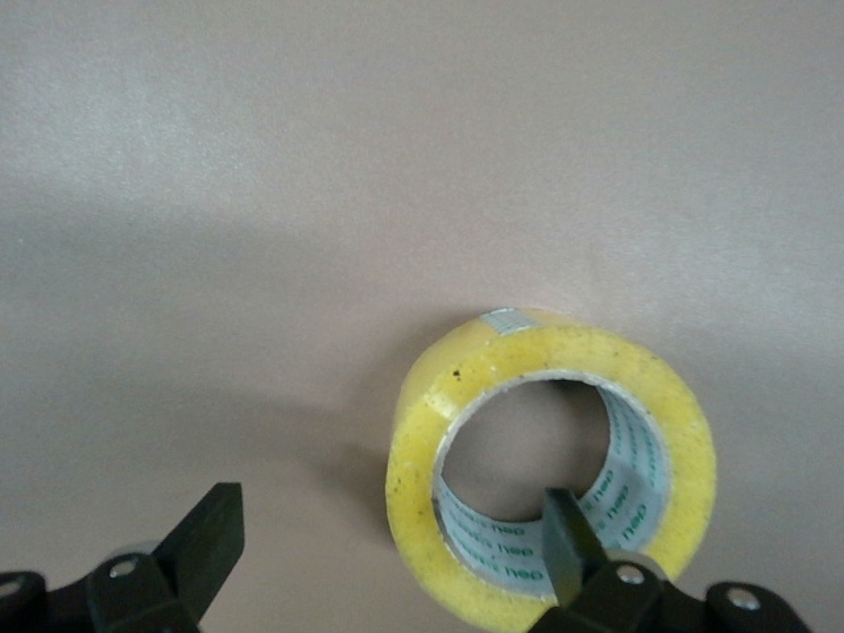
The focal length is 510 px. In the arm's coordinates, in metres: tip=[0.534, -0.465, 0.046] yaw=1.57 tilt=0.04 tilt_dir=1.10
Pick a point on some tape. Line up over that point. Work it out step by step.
Tape: pixel (435, 491)
Spot straight below the gripper: (394, 510)
Error right in the picture ≈ 0.014 m
Error up in the picture ≈ 0.006 m
Picture right, in the arm's axes = (cos(yaw), sin(yaw)) = (cos(1.57), sin(1.57)) = (0.001, 1.000)
Picture up, in the arm's axes = (-sin(yaw), cos(yaw)) = (-1.000, 0.001)
Move = error right * picture right + error up * picture up = 0.014 * (0.001, 1.000) + 0.006 * (-1.000, 0.001) = (-0.006, 0.014) m
Target = tip + move = (0.534, -0.465) + (-0.006, 0.014) = (0.528, -0.451) m
Length of the move = sqrt((-0.006)^2 + 0.014^2) = 0.015 m
Lined up before moving (within 0.02 m)? 0.015 < 0.02, so yes
